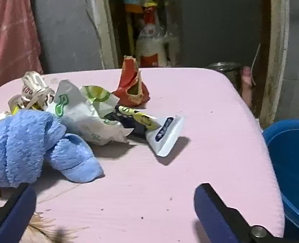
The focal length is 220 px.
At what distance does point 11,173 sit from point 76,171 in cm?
5.3

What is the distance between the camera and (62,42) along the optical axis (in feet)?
2.486

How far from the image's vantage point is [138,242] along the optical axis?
0.416 ft

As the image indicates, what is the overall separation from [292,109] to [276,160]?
0.699 m

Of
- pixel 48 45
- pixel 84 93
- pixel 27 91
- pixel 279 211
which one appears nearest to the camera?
pixel 279 211

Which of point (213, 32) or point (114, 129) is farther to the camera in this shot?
point (213, 32)

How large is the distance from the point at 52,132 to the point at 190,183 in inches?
4.57

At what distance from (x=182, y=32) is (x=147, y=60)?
620mm

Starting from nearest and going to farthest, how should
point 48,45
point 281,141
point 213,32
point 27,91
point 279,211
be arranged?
point 279,211 → point 27,91 → point 281,141 → point 48,45 → point 213,32

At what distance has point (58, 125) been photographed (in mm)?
168

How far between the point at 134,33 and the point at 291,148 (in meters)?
1.526

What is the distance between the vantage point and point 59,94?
0.173 metres

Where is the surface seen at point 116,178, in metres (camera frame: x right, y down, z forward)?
(-0.026, 0.047, 0.176)

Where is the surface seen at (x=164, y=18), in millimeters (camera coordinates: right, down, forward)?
(135, -762, 1534)

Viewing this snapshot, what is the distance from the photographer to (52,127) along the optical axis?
0.164 m

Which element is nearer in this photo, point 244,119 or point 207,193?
point 207,193

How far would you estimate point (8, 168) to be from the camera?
0.447 ft

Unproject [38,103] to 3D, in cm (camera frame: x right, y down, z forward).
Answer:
(-11.8, -2.0, 21.6)

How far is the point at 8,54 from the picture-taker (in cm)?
49.6

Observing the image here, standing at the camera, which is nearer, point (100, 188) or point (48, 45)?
point (100, 188)

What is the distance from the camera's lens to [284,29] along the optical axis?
2.403 ft

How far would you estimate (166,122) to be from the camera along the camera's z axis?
19.2 centimetres

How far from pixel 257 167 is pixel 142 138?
115 millimetres
